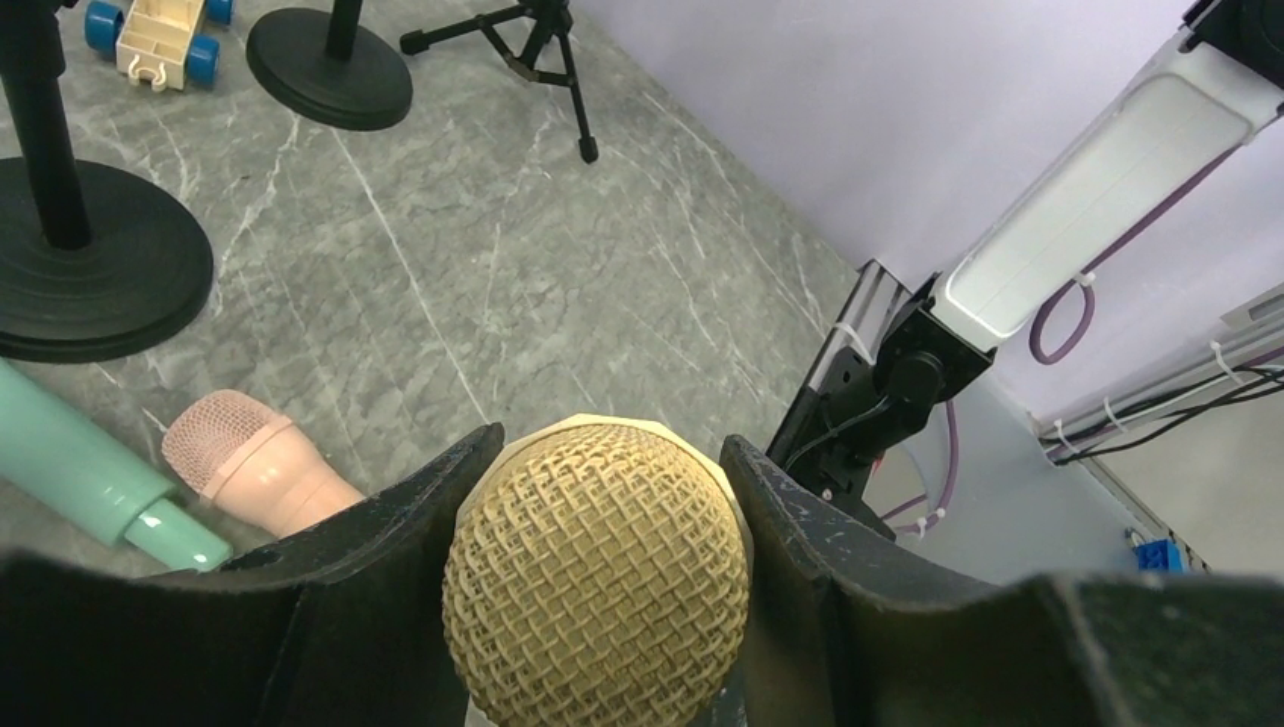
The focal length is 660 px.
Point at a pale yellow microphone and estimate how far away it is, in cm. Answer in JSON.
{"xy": [595, 599], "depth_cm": 9.0}
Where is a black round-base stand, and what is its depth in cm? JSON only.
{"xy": [327, 68], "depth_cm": 45.4}
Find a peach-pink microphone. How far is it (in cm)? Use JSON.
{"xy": [238, 450], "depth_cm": 26.9}
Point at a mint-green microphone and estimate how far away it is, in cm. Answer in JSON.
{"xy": [73, 468], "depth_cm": 25.1}
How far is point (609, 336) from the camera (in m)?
0.48
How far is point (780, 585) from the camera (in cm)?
8.7
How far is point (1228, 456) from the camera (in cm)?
77.4
